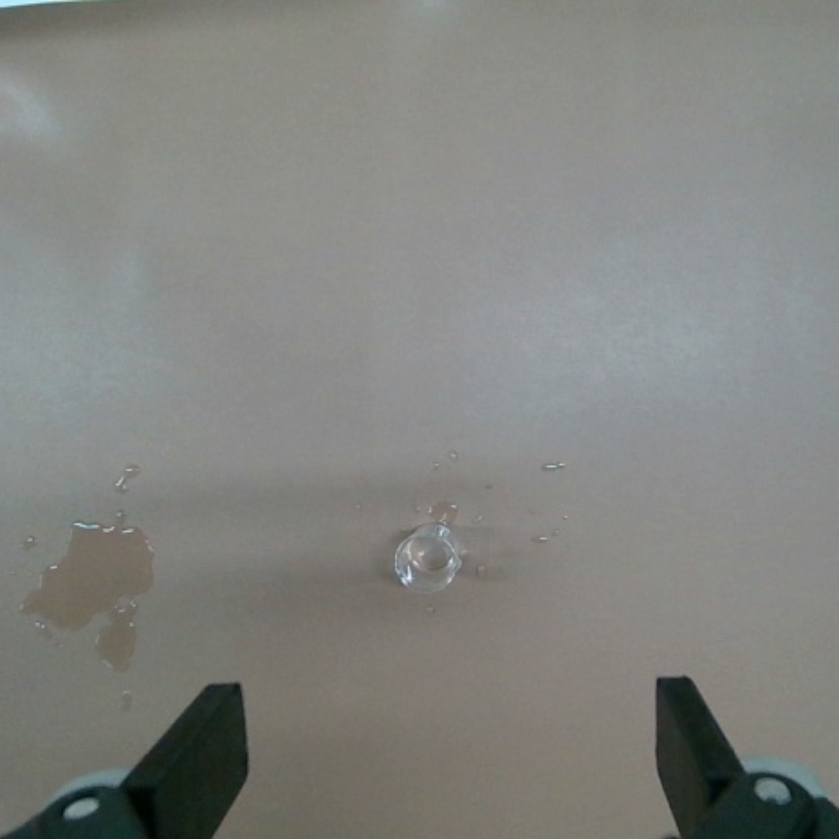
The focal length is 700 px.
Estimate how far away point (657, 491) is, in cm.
62.8
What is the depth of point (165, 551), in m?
0.64
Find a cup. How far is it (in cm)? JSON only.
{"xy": [432, 562], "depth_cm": 63.4}
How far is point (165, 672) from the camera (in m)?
0.64
